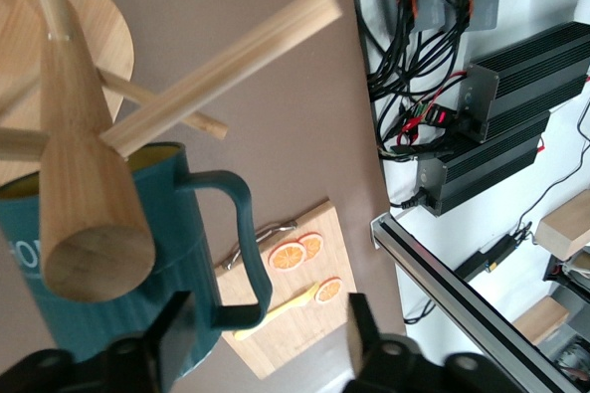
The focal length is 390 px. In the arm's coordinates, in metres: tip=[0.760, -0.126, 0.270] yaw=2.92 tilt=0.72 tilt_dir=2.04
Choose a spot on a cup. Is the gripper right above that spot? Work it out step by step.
Cup: at (161, 233)
Where the gripper would land: (248, 287)
Gap right in the picture ≈ -0.029 m
Gap up in the picture ≈ 0.040 m
Picture right, in the arm's axes = (cos(yaw), sin(yaw)) = (cos(2.92), sin(2.92)) = (-0.976, 0.220)
Picture up, in the arm's axes = (-sin(yaw), cos(yaw)) = (-0.220, -0.976)
Move = gap right * picture right + gap up * picture up = -0.029 * (-0.976, 0.220) + 0.040 * (-0.220, -0.976) = (0.020, -0.045) m
New position = tip + move = (0.760, -0.126) + (0.020, -0.045) = (0.780, -0.171) m
Length of the move = sqrt(0.020^2 + (-0.045)^2) = 0.049 m
Lined up (within 0.02 m)? 0.049 >= 0.02, so no
